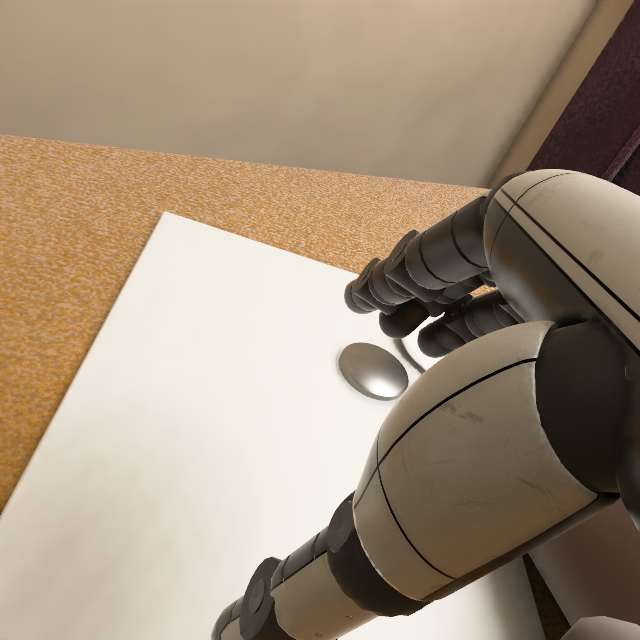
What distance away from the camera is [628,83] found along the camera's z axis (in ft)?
4.70

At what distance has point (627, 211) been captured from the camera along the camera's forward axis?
4.46 inches

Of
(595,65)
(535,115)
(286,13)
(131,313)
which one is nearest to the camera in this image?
(131,313)

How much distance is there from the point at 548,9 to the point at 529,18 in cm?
6.4

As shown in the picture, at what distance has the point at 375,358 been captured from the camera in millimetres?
525

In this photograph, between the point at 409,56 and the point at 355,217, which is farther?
the point at 409,56

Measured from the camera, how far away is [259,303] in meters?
0.54

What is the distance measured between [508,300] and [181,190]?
58.0cm

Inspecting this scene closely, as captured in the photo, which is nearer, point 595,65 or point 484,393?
point 484,393

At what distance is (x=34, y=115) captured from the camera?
1.07m

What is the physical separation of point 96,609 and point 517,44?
1.69 metres

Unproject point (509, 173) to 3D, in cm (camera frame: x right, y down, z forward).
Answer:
(64.0, -49.5, 183.2)

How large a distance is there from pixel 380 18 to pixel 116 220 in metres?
1.00

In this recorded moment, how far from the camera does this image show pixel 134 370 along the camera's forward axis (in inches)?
16.46

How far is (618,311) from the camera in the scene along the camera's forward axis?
0.10 m

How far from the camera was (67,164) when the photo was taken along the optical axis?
61.3 centimetres

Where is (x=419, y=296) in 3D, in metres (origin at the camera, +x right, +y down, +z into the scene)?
(0.042, -0.010, 0.229)

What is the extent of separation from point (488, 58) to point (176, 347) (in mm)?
1431

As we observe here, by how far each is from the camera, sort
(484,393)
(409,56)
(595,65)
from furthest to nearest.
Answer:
1. (595,65)
2. (409,56)
3. (484,393)

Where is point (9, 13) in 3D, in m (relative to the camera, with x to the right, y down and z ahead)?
(-0.538, -0.531, 0.940)

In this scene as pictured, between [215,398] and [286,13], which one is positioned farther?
[286,13]

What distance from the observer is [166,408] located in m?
0.40

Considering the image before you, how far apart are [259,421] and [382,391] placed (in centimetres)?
12.5
